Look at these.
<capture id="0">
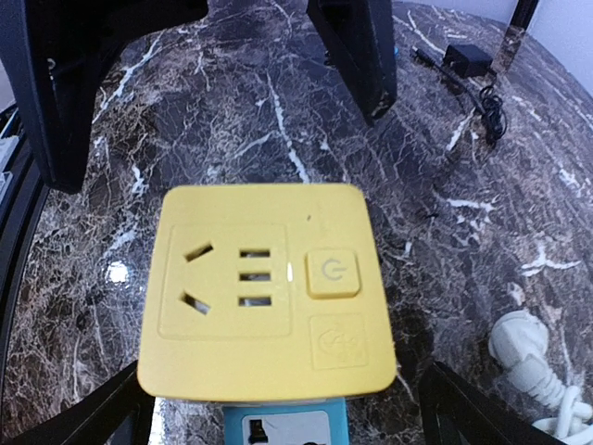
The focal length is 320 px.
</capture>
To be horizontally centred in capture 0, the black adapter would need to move left.
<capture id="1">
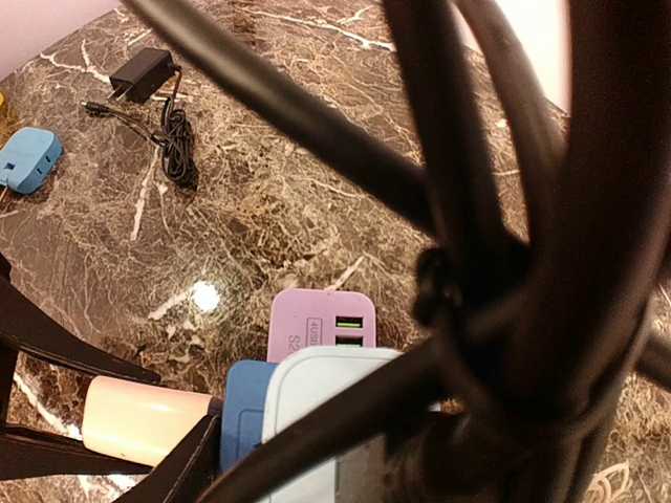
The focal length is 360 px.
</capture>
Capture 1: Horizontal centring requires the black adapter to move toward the right.
